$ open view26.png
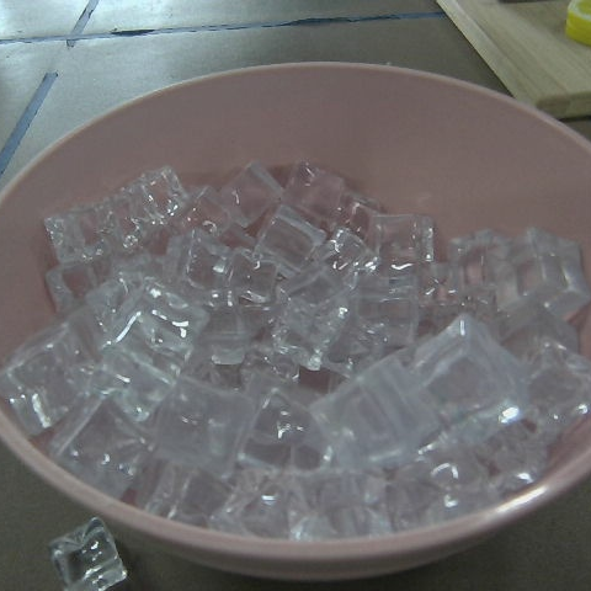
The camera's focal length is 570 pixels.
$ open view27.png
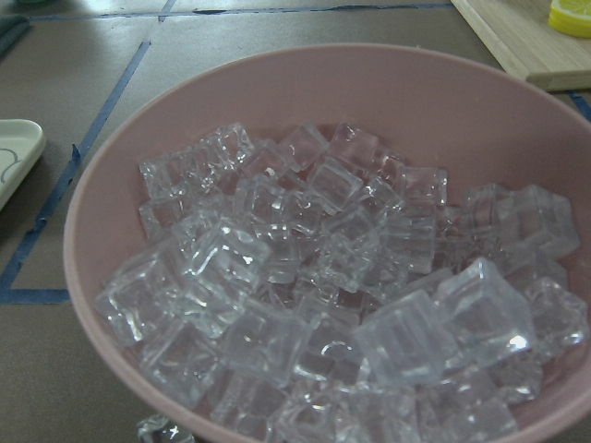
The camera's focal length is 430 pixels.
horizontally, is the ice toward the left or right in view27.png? Right
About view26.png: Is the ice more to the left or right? Left
